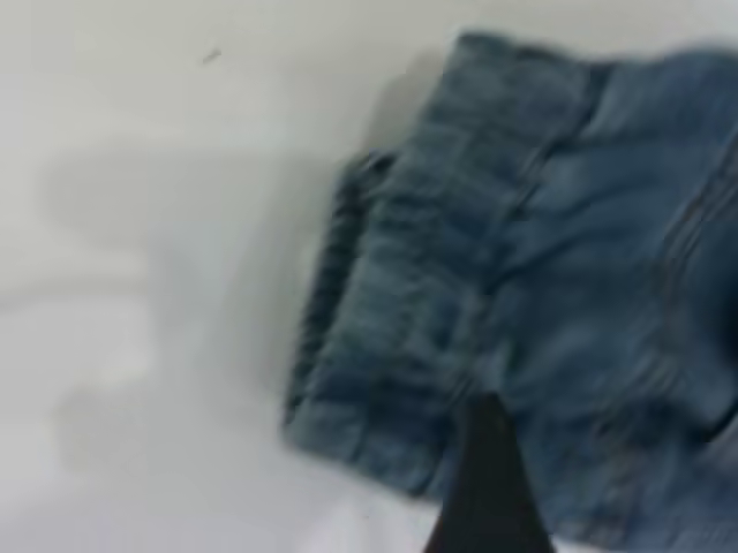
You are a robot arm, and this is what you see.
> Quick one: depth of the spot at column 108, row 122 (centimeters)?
20.9 cm.
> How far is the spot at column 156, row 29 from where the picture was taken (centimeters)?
21.7 cm.
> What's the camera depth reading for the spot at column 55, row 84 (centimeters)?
20.3 cm.
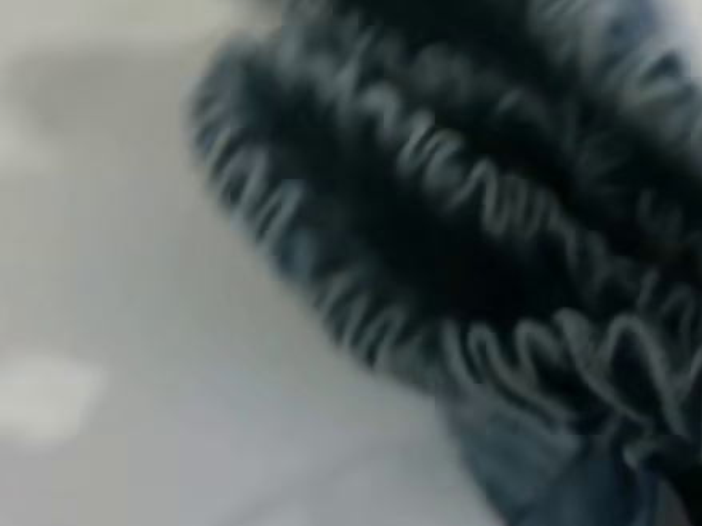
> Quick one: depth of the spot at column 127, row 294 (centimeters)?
21.5 cm.
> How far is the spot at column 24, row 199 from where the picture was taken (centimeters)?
21.2 cm.
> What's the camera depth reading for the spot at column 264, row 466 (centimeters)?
22.3 cm.
